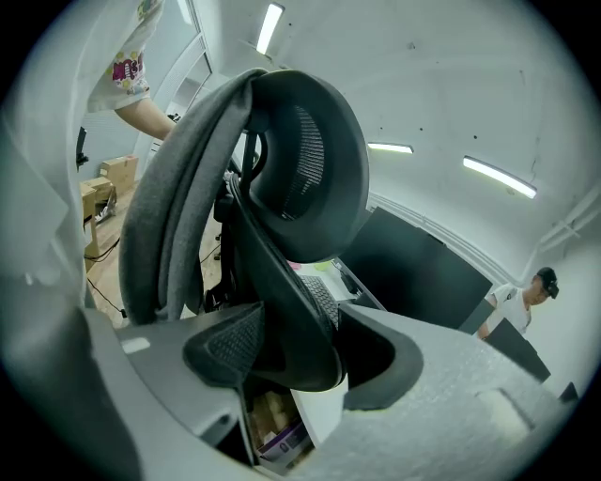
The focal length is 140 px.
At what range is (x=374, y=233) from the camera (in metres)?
0.551

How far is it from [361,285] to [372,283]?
0.155 feet

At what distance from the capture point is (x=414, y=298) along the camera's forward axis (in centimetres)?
37.2

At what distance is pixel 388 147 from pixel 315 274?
294.9 cm

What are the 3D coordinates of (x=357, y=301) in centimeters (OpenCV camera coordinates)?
(24.9, 28.5, 57.2)

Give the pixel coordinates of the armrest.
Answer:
(282, 282)

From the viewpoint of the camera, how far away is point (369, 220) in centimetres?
58.5

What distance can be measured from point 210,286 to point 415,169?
14.435 feet

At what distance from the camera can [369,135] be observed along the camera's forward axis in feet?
9.647

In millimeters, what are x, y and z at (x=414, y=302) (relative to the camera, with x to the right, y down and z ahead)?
(373, 218, 368)

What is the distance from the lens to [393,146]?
6.831 ft

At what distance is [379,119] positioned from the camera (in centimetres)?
223.1

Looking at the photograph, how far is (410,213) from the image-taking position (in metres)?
2.625

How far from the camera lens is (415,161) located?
2.562 meters

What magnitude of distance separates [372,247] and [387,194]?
3.443m

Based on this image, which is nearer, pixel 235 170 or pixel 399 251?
pixel 235 170

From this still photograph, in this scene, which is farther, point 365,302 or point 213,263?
point 213,263

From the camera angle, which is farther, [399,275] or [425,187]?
[425,187]
